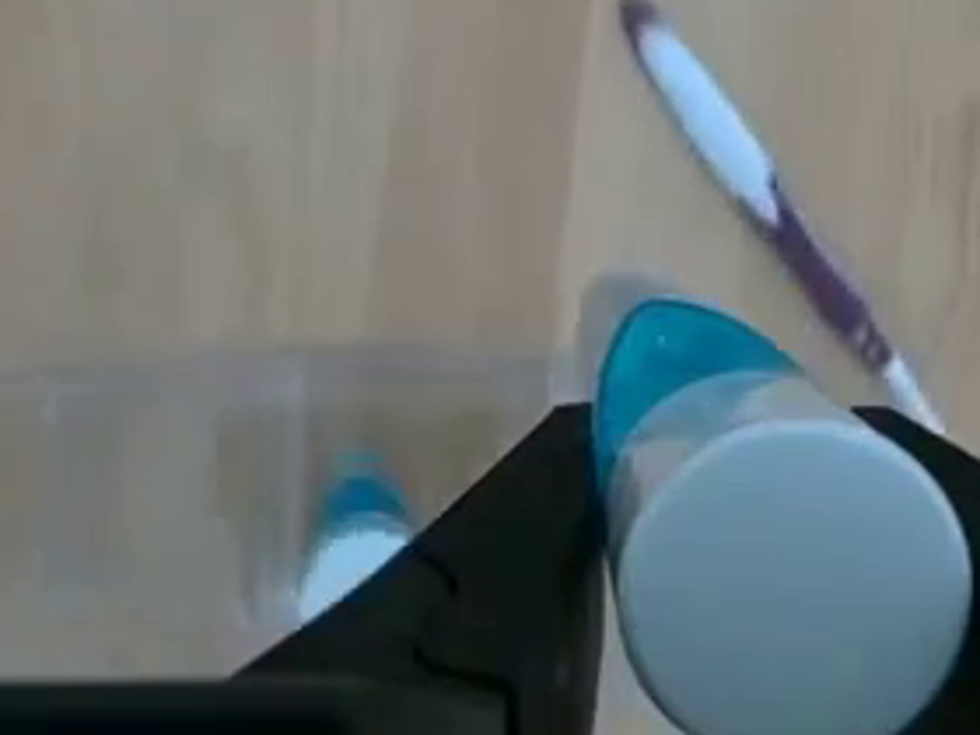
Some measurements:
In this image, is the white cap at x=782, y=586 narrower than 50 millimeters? Yes.
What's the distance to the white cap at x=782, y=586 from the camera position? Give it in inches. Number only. 2.9
